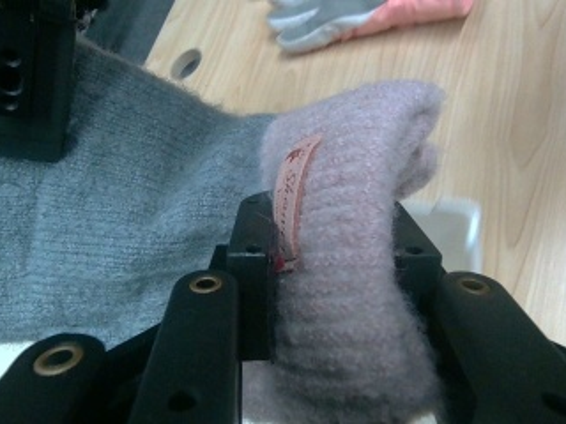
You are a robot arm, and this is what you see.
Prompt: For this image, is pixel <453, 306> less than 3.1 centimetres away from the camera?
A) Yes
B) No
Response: B) No

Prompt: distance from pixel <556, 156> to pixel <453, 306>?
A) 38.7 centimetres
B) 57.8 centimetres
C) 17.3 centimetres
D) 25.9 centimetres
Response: D) 25.9 centimetres

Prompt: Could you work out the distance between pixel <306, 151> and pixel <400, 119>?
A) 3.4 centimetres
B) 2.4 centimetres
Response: B) 2.4 centimetres

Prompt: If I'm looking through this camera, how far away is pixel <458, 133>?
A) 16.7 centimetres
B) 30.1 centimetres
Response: B) 30.1 centimetres

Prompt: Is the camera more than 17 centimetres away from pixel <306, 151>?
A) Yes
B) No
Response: B) No

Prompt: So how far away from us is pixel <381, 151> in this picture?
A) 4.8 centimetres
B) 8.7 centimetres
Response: B) 8.7 centimetres

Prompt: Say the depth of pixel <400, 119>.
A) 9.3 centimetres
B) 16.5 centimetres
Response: A) 9.3 centimetres

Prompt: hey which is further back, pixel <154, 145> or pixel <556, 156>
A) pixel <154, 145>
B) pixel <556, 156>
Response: B) pixel <556, 156>

